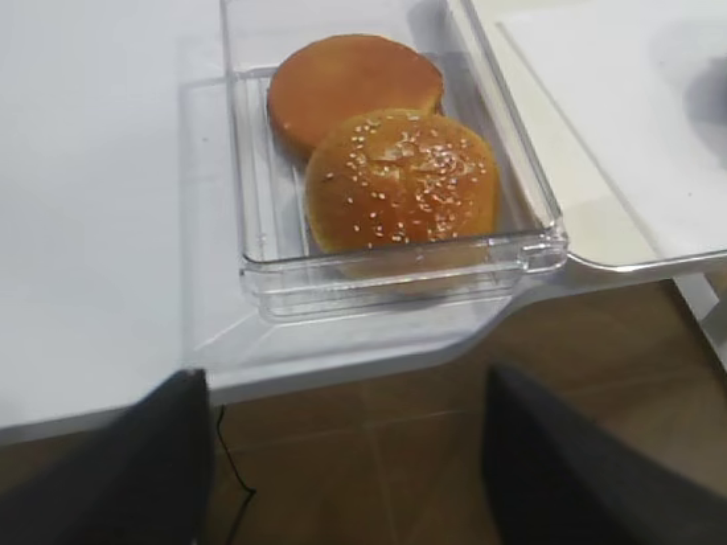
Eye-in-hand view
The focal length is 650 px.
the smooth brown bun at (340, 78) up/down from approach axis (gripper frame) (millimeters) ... up: 47
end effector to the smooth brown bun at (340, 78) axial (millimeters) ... 271
